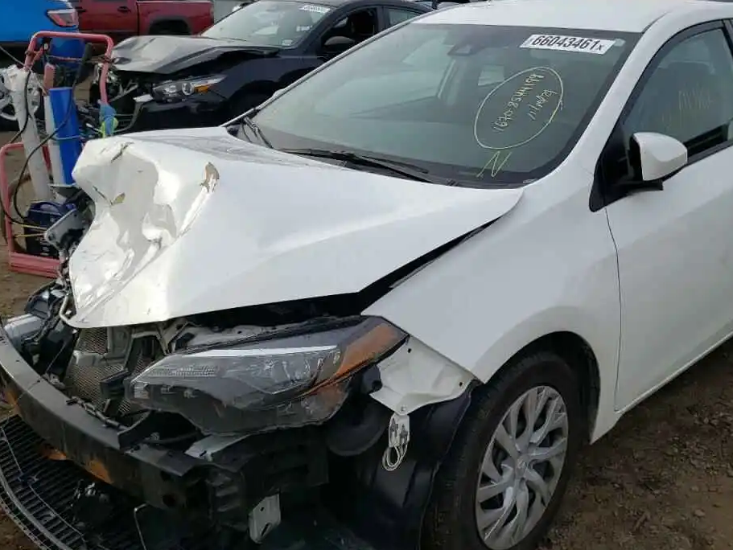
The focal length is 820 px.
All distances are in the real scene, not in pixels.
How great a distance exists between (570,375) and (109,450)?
1357 millimetres

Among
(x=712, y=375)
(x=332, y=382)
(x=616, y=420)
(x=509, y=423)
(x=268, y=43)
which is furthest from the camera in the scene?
(x=268, y=43)

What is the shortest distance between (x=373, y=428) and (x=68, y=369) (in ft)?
3.49

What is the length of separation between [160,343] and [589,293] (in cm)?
126

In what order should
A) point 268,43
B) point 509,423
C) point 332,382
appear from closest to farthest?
point 332,382 → point 509,423 → point 268,43

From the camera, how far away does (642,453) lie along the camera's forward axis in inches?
128

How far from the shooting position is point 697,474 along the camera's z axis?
313 cm

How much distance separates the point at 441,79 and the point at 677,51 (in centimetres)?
92

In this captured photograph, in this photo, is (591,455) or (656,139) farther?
(591,455)

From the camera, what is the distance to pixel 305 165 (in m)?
2.74

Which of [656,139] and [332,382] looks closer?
[332,382]

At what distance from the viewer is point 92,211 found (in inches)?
126

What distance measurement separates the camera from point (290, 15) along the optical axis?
8349 millimetres

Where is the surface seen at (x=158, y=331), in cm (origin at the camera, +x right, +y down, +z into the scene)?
(-56, 15, 225)

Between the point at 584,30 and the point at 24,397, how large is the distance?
2.33m

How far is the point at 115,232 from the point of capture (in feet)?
8.96

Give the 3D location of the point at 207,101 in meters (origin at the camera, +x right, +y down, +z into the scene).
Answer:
(-1.35, -1.47, 7.10)

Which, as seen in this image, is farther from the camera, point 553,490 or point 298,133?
point 298,133

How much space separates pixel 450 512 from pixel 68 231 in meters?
1.81

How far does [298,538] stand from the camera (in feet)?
7.23

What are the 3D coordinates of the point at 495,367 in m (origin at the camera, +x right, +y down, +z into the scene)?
(0.35, 0.25, 2.20)

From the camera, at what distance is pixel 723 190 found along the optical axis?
122 inches

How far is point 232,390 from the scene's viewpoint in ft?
6.30
